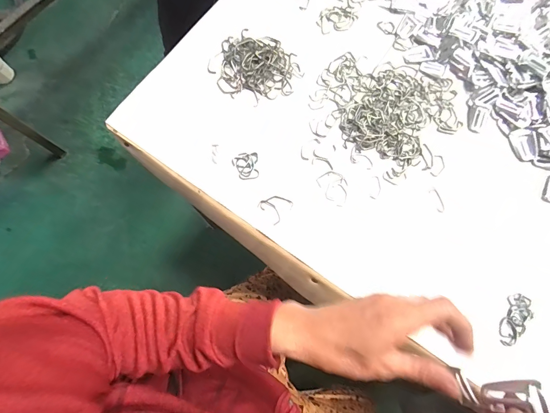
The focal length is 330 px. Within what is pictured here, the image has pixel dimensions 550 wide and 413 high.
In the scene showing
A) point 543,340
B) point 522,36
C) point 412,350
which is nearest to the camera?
point 412,350

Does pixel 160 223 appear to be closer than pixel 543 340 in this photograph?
No

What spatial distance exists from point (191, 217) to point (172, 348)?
0.95 m

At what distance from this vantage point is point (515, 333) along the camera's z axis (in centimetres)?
40.7

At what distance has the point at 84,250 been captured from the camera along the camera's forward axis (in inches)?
48.36

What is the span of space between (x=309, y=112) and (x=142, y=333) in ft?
1.13

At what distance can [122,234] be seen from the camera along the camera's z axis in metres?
1.24

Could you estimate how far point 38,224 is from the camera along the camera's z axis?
1.21 meters

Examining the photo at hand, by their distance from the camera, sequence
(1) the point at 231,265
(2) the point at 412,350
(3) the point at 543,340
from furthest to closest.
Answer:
(1) the point at 231,265
(3) the point at 543,340
(2) the point at 412,350

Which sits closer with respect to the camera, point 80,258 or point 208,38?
point 208,38

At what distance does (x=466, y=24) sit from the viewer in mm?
485

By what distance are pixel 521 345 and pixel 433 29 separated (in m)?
0.45

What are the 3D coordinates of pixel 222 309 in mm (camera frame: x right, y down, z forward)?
(-47, 91, 290)

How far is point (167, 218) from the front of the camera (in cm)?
122.0

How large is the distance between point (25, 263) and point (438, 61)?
1434 millimetres

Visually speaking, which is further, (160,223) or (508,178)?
(160,223)

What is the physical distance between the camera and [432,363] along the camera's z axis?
9.49 inches

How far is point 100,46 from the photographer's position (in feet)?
4.75

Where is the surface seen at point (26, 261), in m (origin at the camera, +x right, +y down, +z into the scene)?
(-0.919, 0.202, 1.210)

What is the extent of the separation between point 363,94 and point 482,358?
0.38m

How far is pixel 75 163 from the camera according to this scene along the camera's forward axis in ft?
3.96

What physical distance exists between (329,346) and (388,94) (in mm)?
368

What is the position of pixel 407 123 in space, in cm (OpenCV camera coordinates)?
(18.8, -11.7, 46.4)
